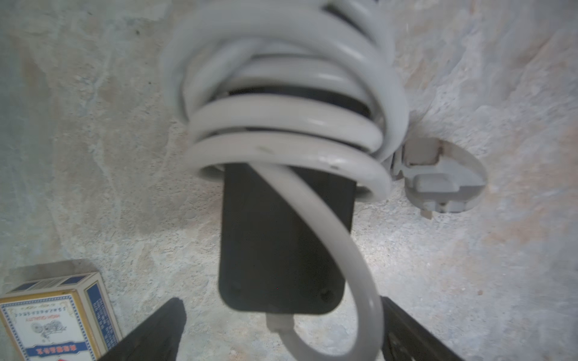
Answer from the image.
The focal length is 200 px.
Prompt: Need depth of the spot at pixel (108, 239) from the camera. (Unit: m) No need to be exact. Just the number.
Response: 0.14

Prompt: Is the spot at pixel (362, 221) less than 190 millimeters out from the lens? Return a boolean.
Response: true

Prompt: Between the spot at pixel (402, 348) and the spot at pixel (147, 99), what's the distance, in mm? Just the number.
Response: 168

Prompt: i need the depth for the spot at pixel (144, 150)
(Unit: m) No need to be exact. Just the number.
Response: 0.12

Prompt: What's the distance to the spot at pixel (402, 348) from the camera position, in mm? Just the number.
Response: 74

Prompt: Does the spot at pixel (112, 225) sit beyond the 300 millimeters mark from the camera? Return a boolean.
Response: false

